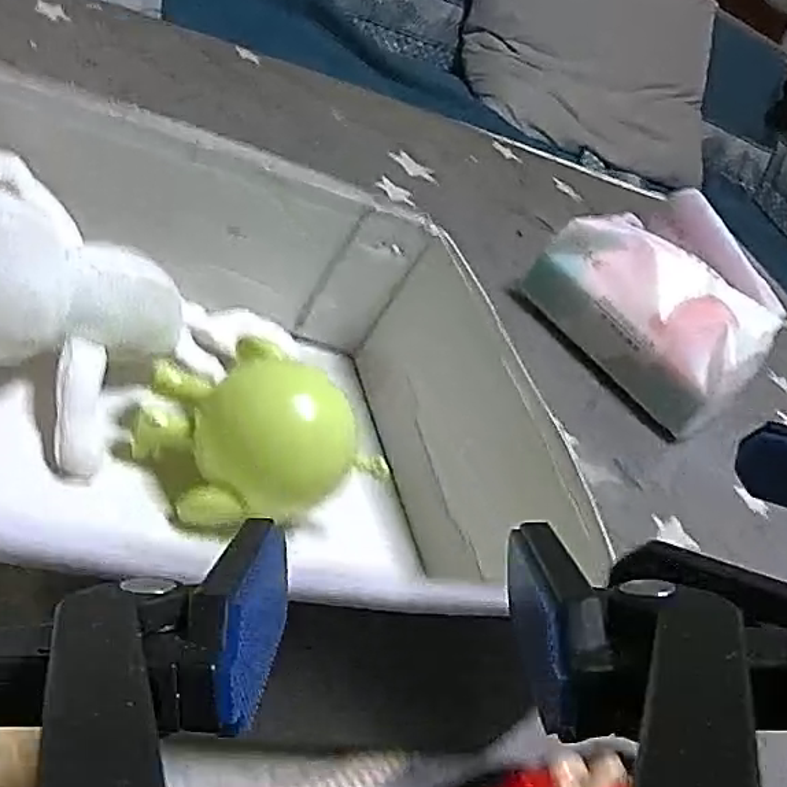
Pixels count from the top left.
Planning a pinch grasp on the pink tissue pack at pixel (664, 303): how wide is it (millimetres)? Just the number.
122
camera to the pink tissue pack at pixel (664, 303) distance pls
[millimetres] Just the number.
503
